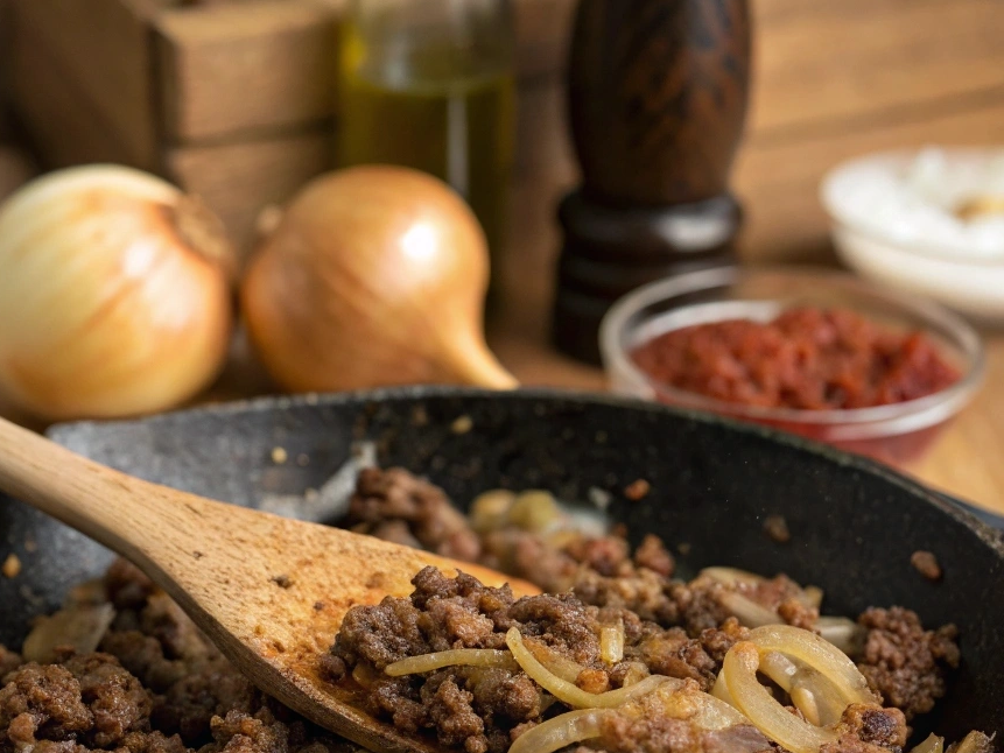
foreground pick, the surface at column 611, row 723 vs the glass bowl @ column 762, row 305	The surface at column 611, row 723.
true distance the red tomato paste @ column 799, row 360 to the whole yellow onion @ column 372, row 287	0.128 m.
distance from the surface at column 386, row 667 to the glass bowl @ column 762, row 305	0.280 m.
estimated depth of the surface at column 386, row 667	0.510 m.
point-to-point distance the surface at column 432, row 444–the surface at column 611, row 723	0.151 m.
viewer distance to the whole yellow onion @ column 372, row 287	0.677 m.
